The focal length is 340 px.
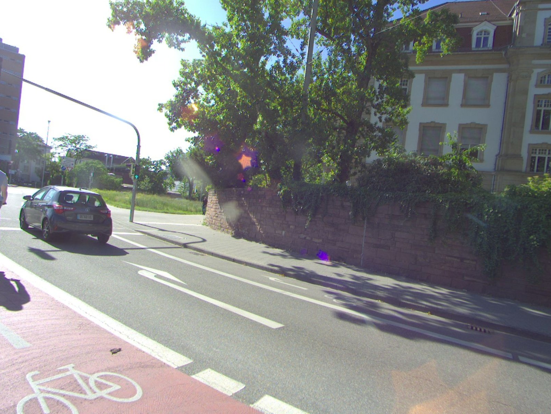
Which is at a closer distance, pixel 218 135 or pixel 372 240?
pixel 372 240

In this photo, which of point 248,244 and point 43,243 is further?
point 248,244

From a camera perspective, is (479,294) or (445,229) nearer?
(479,294)

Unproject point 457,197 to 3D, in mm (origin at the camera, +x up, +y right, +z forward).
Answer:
(262, 5038, 9531)

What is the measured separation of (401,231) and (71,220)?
952cm

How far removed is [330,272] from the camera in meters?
9.89

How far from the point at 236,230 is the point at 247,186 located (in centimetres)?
351

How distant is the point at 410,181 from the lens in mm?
10823

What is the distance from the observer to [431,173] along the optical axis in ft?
34.6

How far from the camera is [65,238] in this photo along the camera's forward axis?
33.9 feet

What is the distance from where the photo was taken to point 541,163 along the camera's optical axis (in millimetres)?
28720

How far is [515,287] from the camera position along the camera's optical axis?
8.69 metres

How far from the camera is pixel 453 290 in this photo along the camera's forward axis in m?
9.08

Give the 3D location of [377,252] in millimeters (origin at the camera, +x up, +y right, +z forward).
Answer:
(-1396, 3263, 10911)

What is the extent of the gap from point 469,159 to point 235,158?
34.5ft

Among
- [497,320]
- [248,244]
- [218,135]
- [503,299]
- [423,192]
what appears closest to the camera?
[497,320]

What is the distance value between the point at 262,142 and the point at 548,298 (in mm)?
10458

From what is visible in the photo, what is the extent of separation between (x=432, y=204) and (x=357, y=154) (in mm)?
7756

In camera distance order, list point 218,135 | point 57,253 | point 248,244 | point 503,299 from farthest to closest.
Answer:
1. point 218,135
2. point 248,244
3. point 503,299
4. point 57,253

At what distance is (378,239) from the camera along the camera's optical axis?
10921mm

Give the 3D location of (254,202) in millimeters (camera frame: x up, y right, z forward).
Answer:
(189, -999, 15867)

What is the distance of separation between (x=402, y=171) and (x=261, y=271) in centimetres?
553

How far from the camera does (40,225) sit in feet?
30.9
